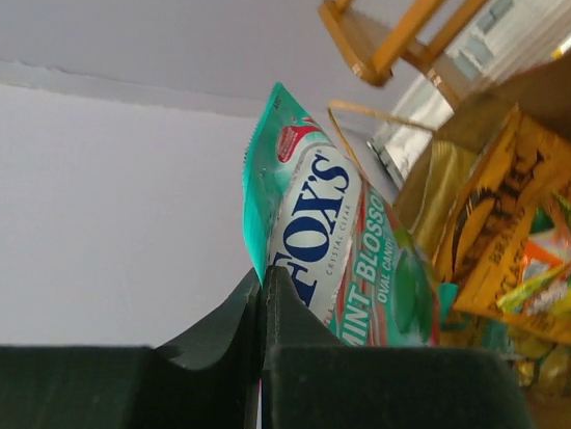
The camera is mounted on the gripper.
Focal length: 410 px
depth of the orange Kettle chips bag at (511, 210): 345 millimeters.
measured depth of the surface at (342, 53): 329 millimeters.
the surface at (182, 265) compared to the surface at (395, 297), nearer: The surface at (395, 297).
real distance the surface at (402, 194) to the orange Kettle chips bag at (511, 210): 97 millimeters.
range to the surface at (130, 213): 406 millimeters.
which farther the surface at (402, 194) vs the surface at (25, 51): The surface at (25, 51).
